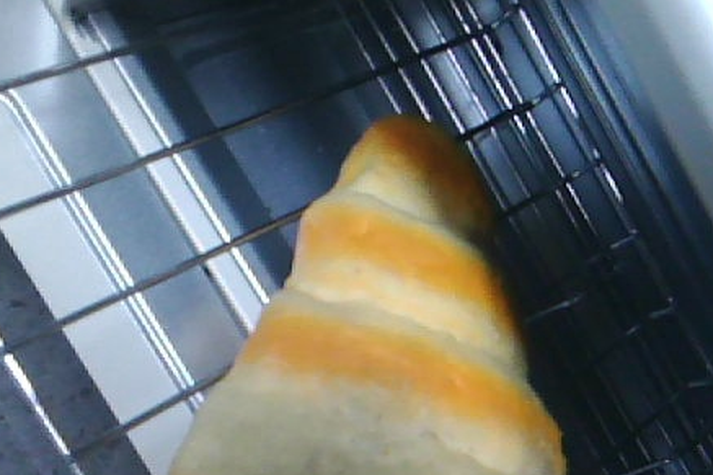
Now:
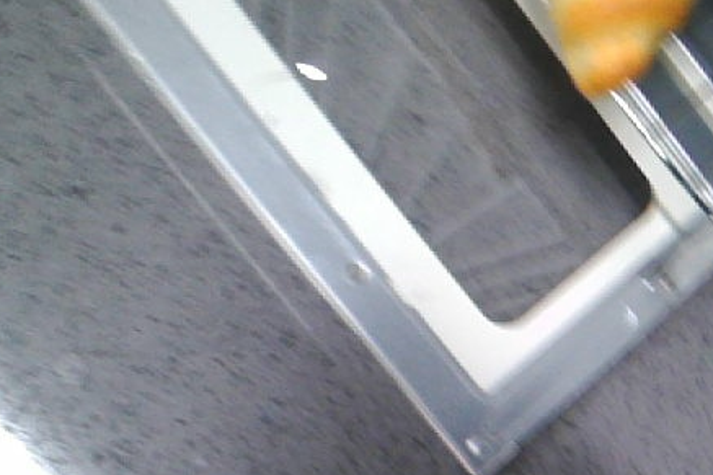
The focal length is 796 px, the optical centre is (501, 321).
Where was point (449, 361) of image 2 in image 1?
out of view
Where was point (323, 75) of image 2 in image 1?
out of view
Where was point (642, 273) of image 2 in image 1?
out of view
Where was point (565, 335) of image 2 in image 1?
out of view
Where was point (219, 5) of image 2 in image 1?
out of view
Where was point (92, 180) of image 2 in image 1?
out of view
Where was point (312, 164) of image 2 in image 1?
out of view
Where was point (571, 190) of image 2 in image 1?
out of view
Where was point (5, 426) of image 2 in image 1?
out of view
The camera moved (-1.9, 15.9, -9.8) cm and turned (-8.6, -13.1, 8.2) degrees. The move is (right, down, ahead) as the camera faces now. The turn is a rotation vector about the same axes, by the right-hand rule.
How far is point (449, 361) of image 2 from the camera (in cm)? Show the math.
In image 1: out of view, so can't triangulate
Depth ~ 28.0 cm
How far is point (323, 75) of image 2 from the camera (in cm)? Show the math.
In image 1: out of view, so can't triangulate
Depth ~ 31.2 cm
